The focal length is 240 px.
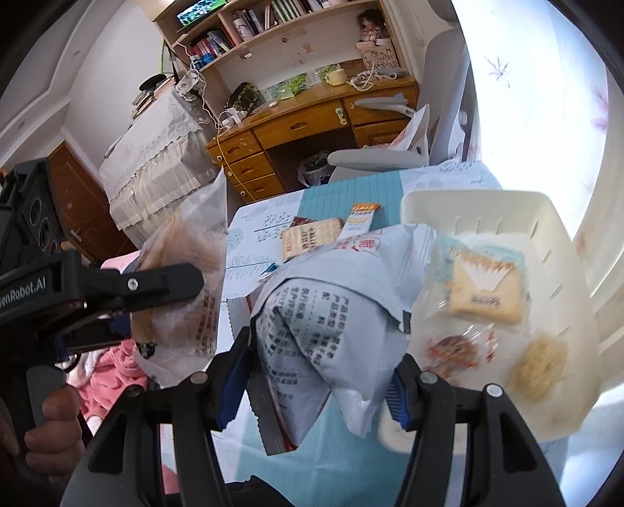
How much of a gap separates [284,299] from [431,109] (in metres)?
0.74

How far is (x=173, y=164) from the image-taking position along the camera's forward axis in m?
1.21

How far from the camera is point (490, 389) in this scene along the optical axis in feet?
0.20

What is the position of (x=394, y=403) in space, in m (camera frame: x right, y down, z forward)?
(0.031, 0.051, 0.077)

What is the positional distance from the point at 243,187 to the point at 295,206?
1.01m

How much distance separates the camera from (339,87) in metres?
0.93

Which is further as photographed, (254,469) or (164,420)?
(254,469)

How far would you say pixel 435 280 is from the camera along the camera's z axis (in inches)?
12.03

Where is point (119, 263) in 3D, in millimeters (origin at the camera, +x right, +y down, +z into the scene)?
(-1309, -40, 1220)

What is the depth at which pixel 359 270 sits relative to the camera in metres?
0.08

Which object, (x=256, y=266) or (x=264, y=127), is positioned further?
(x=264, y=127)

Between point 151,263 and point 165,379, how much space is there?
6.7 centimetres

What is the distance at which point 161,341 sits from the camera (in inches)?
3.91

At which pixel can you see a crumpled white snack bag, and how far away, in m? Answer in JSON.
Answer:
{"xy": [332, 296], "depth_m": 0.079}

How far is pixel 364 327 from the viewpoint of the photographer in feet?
0.26

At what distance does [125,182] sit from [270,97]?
4.615ft

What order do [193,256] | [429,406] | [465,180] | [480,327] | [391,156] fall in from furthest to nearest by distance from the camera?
[391,156] → [465,180] → [480,327] → [193,256] → [429,406]

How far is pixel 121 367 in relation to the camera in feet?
1.82
